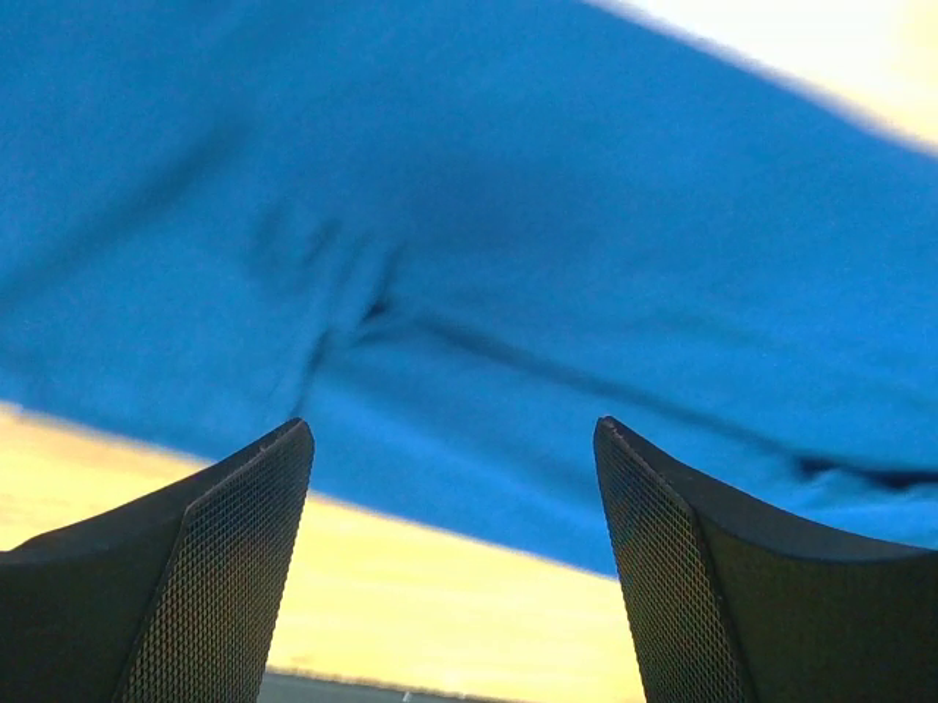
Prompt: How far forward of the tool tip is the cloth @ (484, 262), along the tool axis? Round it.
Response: about 7 centimeters

